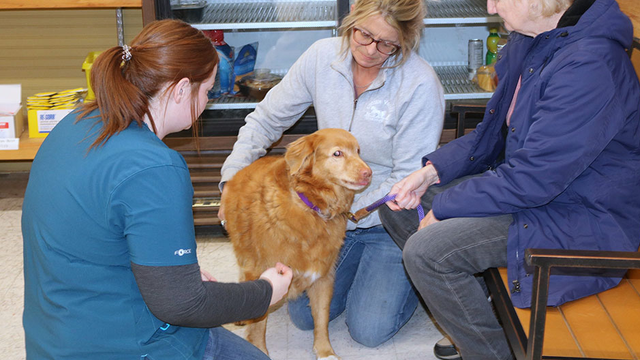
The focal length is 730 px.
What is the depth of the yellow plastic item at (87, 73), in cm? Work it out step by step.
Opposite edges: (95, 51), (85, 101)
Physical span ~ 29.5 cm
Apparent span = sqrt((95 - 85)**2 + (101 - 51)**2) = 51 px
Distance = focal length * physical span / apparent span = 730 * 29.5 / 51 = 422.3 cm
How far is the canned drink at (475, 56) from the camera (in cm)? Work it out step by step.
Opposite edges: (472, 39), (472, 76)
Physical span ~ 22.7 cm
Apparent span = 76 - 39 = 37 px
Distance = focal length * physical span / apparent span = 730 * 22.7 / 37 = 447.9 cm
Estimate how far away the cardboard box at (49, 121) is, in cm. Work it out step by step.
Opposite edges: (28, 110), (73, 109)
Physical span ~ 26.2 cm
Apparent span = sqrt((73 - 28)**2 + (110 - 109)**2) = 45 px
Distance = focal length * physical span / apparent span = 730 * 26.2 / 45 = 425.0 cm
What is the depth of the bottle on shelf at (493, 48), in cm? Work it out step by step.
Opposite edges: (495, 27), (488, 64)
Physical span ~ 22.4 cm
Apparent span = sqrt((495 - 488)**2 + (64 - 27)**2) = 38 px
Distance = focal length * physical span / apparent span = 730 * 22.4 / 38 = 430.3 cm
